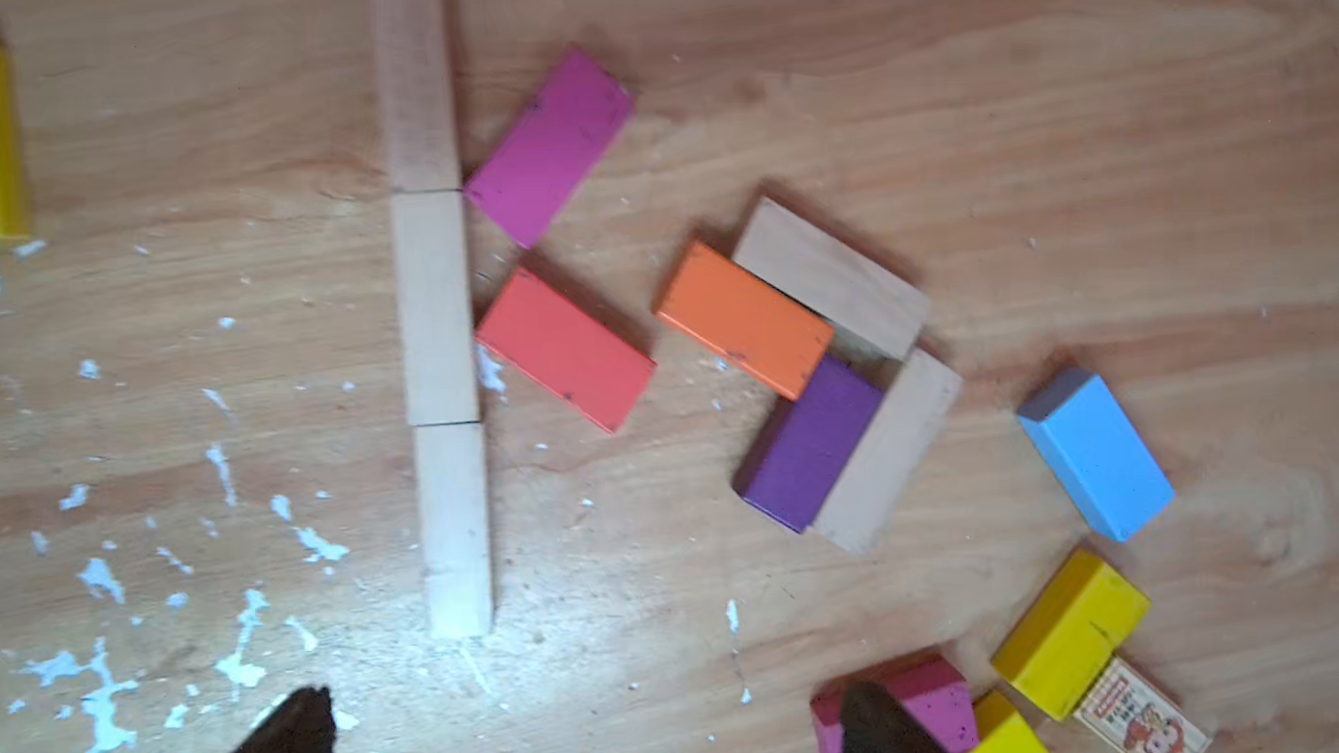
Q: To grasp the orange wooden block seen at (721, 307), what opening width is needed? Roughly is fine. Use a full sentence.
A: To fit around the orange wooden block seen at (721, 307), the fingers should spread 3 centimetres.
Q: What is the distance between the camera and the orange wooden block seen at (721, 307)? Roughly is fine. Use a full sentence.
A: The z-distance from the camera to the orange wooden block seen at (721, 307) is 23 centimetres.
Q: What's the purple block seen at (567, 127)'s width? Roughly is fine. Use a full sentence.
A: A grasp on the purple block seen at (567, 127) requires a jaw opening of about 3 centimetres.
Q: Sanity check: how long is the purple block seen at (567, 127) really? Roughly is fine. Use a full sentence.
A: The object referred to as the purple block seen at (567, 127) is roughly 6 centimetres long.
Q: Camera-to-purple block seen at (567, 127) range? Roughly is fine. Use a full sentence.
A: The camera is separated from the purple block seen at (567, 127) by 22 centimetres.
